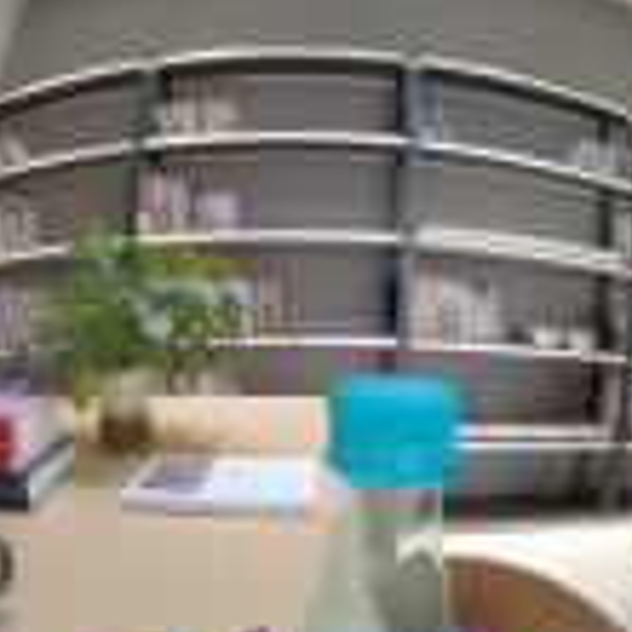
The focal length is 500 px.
Is pixel <554, 485> less than 150 centimetres from the camera? Return a boolean.
False
Is pixel <445, 301> less than 440 centimetres from the camera? Return a boolean.
True
Is pixel <146, 623> less than 80 centimetres from the camera? Return a boolean.
True
Is pixel <203, 48> less than 100 centimetres from the camera? Return a boolean.
False
Is pixel <261, 405> less than 60 centimetres from the camera? Return a boolean.
False
Is pixel <169, 255> less than 110 centimetres from the camera? Return a boolean.
True
